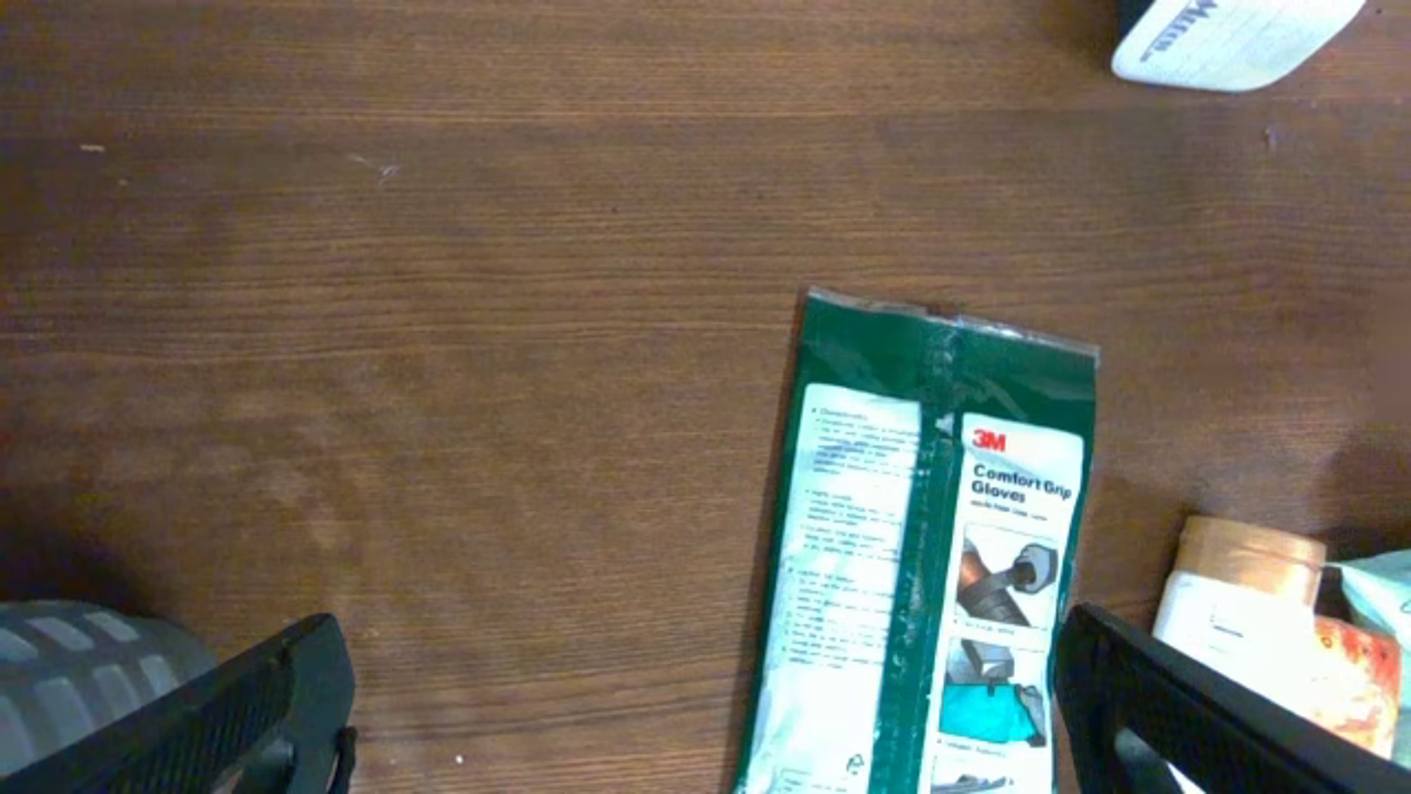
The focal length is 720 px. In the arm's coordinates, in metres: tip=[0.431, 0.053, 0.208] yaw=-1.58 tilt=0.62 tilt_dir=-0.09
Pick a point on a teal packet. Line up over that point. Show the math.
Teal packet: at (938, 433)
Spot straight below the gripper: (674, 558)
Offset right in the picture ≈ 0.115 m
Offset up in the picture ≈ 0.054 m
Picture right, in the arm's axes = (cos(yaw), sin(yaw)) = (cos(-1.58), sin(-1.58)) = (-0.009, -1.000)
Picture up, in the arm's axes = (-sin(yaw), cos(yaw)) = (1.000, -0.009)
Move = offset right × picture right + offset up × picture up = 0.115 × (-0.009, -1.000) + 0.054 × (1.000, -0.009) = (0.053, -0.115) m
New position = tip + move = (0.431, 0.053) + (0.053, -0.115) = (0.484, -0.062) m
Distance to move = √(0.053² + (-0.115)²) = 0.127 m
Lined up already (within 0.02 m)? 0.127 ≥ 0.02, so no
